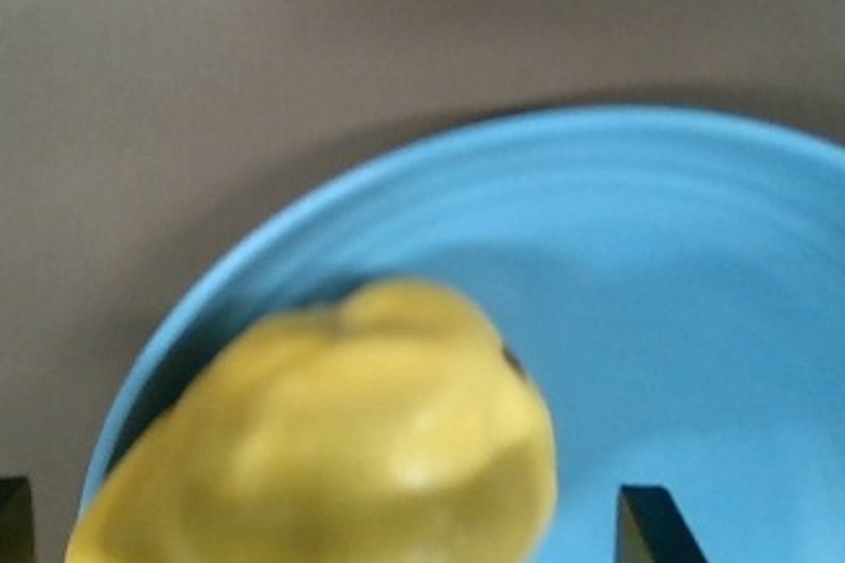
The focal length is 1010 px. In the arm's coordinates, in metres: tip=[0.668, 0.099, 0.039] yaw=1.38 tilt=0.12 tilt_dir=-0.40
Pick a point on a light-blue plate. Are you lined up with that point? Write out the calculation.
Light-blue plate: pixel (765, 330)
Where the gripper would land: (334, 506)
Offset right in the picture ≈ 0.083 m
Offset up in the picture ≈ 0.013 m
Picture right, in the arm's axes = (cos(yaw), sin(yaw)) = (cos(1.38), sin(1.38)) = (0.190, 0.982)
Picture up, in the arm's axes = (-sin(yaw), cos(yaw)) = (-0.982, 0.190)
Move = offset right × picture right + offset up × picture up = 0.083 × (0.190, 0.982) + 0.013 × (-0.982, 0.190) = (0.003, 0.084) m
New position = tip + move = (0.668, 0.099) + (0.003, 0.084) = (0.671, 0.183) m
Distance to move = √(0.003² + 0.084²) = 0.084 m
Lined up (within 0.02 m)? 0.084 ≥ 0.02, so no
